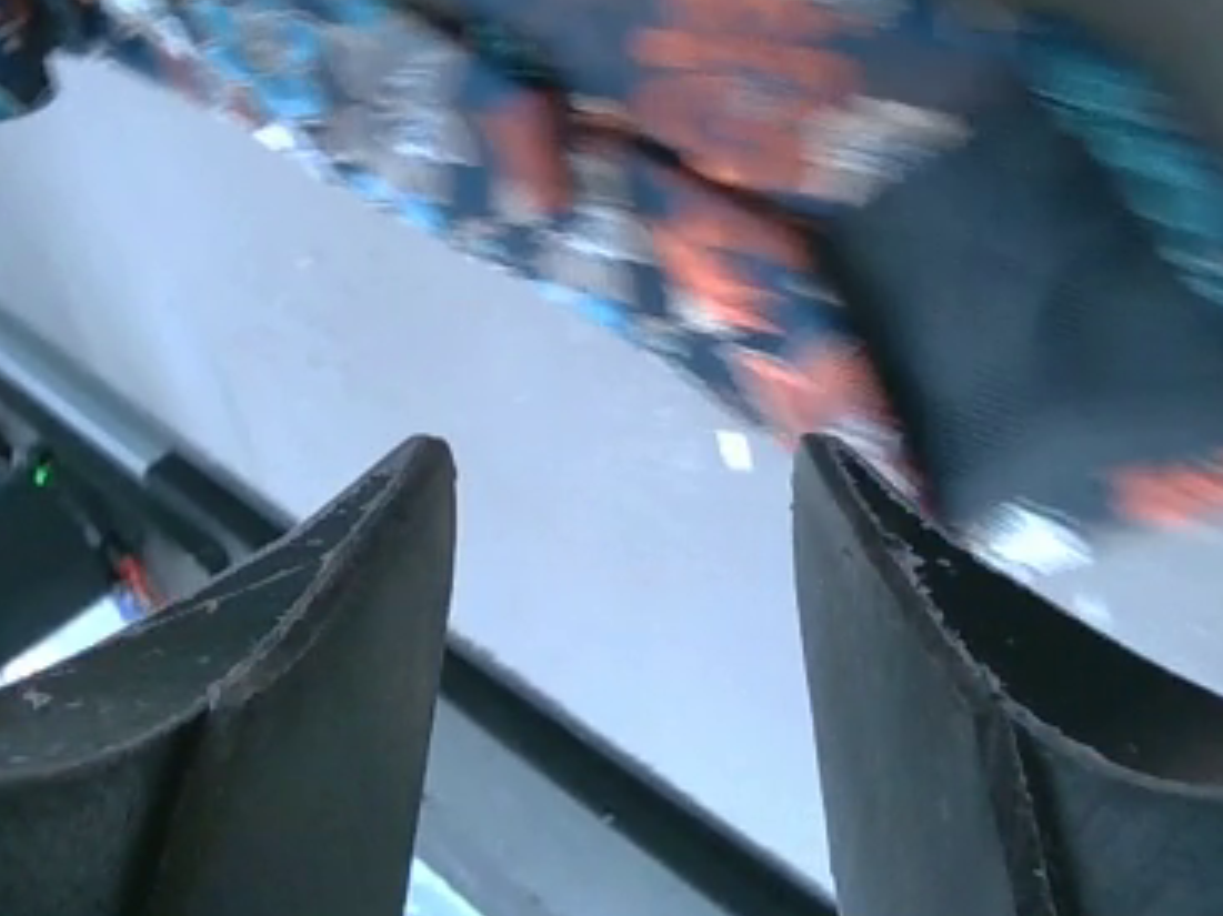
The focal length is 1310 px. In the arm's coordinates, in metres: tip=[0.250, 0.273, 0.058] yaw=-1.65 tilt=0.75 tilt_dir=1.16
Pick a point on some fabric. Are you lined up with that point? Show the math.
Fabric: at (648, 98)
Where the gripper would land, going straight down: (805, 315)
Offset right in the image ≈ -0.030 m
Offset up in the image ≈ 0.021 m
Image right, in the arm's axes = (cos(yaw), sin(yaw)) = (cos(-1.65), sin(-1.65)) = (-0.079, -0.997)
Image up, in the arm's axes = (-sin(yaw), cos(yaw)) = (0.997, -0.079)
Move = offset right * image right + offset up * image up = -0.030 * (-0.079, -0.997) + 0.021 * (0.997, -0.079) = (0.023, 0.028) m
New position = tip + move = (0.250, 0.273) + (0.023, 0.028) = (0.273, 0.301) m
Distance to move = sqrt(0.023^2 + 0.028^2) = 0.036 m
Lined up (within 0.02 m)? 0.036 >= 0.02, so no
